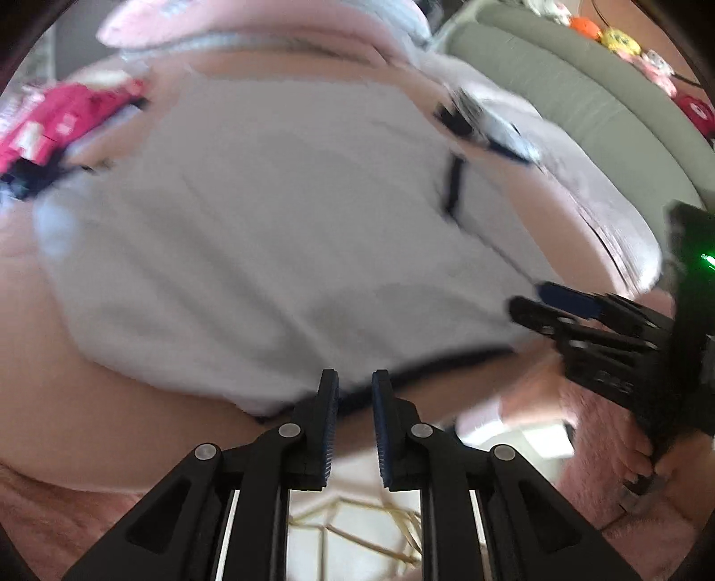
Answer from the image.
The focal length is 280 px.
How much distance separates the camera from point (300, 79)? In centimetres, please. Digits only. -> 33.3
Relative to point (366, 177), how far back does point (368, 109) sit? In centimetres, please. Digits only. -> 9.0
Estimate depth: point (194, 435). In centimetres, please. Digits only. -> 10.3
Using depth, how far is point (368, 109) from point (275, 315)? In centimetres, please. Digits only. -> 33.0
From the camera's point of view, is point (565, 328) or point (398, 441) farther away? -> point (565, 328)
Tell me how far into the scene point (275, 315) sits, measured from the camera. In centimetres, please. Digits only. -> 14.0
